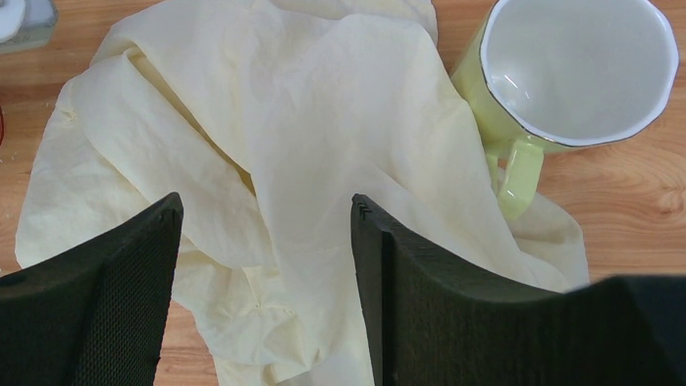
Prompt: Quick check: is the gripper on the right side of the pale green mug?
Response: no

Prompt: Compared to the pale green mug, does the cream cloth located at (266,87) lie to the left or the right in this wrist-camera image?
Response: left

